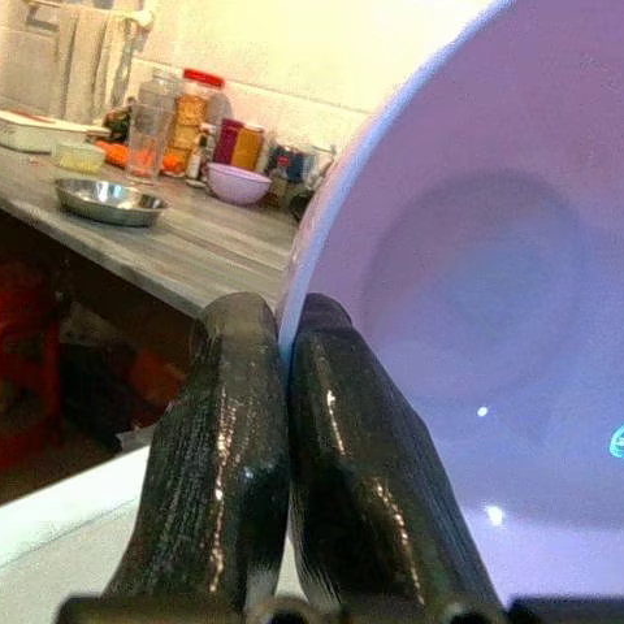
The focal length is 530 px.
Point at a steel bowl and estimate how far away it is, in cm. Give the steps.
Location: (133, 211)
Endpoints: (57, 190), (159, 214)
Apparent span = sqrt((159 - 57)^2 + (214 - 190)^2) = 105 px
Real span: about 13.3 cm
Distance from the camera = focal length * real span / apparent span = 530 * 13.3 / 105 = 67.1 cm
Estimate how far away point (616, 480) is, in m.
0.141
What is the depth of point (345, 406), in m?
0.064
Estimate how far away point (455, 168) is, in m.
0.114
